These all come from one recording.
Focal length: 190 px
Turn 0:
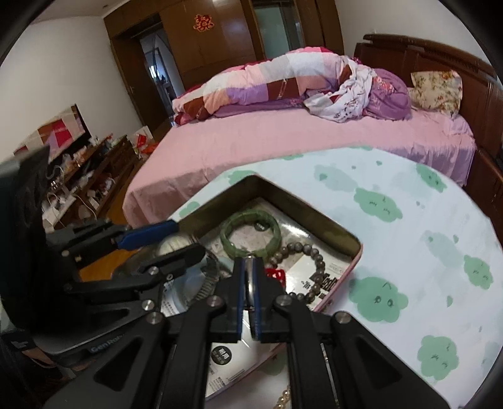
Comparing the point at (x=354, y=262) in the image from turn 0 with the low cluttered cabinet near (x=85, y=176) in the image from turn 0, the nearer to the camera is the point at (x=354, y=262) in the image from turn 0.
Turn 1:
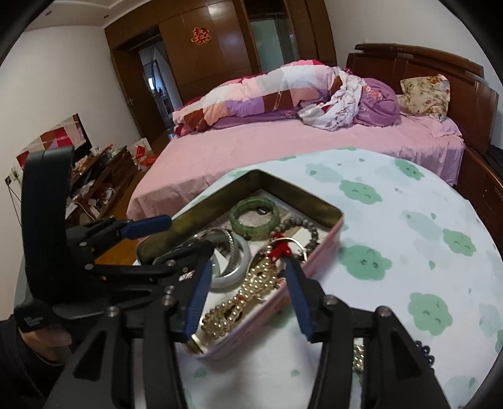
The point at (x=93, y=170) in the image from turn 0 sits 1.36 m from the camera.
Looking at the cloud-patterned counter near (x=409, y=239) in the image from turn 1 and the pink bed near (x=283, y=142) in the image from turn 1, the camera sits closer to the cloud-patterned counter.
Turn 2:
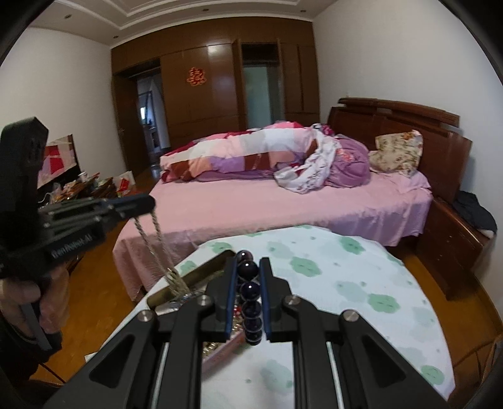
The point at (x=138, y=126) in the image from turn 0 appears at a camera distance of 2.55 m.
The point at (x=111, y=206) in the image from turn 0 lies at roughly 1.51 m from the camera.
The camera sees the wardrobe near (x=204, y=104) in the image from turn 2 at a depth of 2.68 m.
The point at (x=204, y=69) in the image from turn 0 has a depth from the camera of 2.27 m.
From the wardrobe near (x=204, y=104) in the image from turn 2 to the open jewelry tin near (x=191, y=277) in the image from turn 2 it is 3.05 m.
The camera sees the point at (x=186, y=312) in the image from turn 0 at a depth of 0.07 m.
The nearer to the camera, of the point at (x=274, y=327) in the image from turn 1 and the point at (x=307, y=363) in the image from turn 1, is the point at (x=307, y=363) in the image from turn 1.
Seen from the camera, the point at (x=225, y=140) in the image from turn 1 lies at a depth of 0.90 m.
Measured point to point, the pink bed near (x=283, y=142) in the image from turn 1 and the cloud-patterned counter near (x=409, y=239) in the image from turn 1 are 0.68 m apart.
